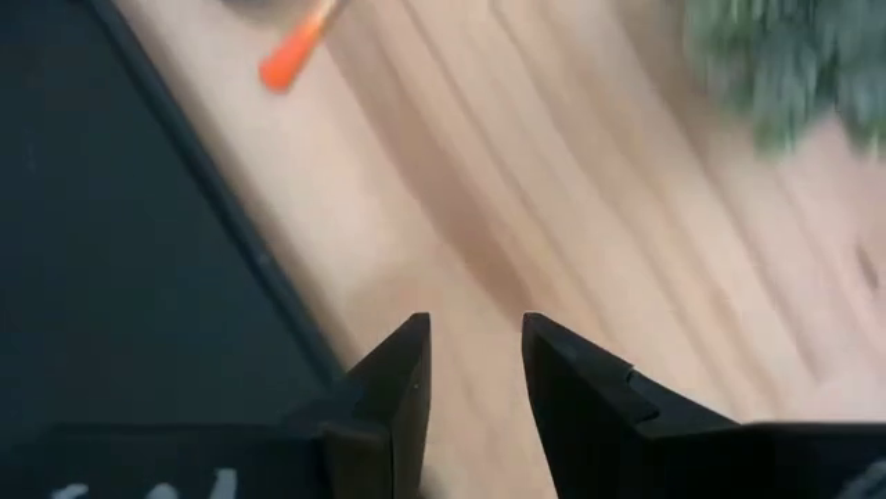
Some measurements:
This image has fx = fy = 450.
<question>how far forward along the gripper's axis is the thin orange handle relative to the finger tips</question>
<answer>Approximately 171 mm</answer>
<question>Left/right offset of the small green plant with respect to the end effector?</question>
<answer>165 mm to the right</answer>
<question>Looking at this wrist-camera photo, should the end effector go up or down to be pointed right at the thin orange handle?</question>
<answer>Up</answer>
